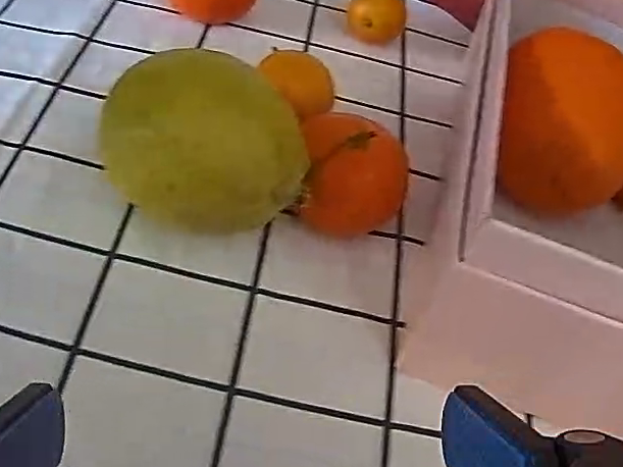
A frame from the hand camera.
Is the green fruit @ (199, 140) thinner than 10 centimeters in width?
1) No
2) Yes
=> 2) Yes
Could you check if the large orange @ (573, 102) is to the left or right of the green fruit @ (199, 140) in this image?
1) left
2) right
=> 2) right
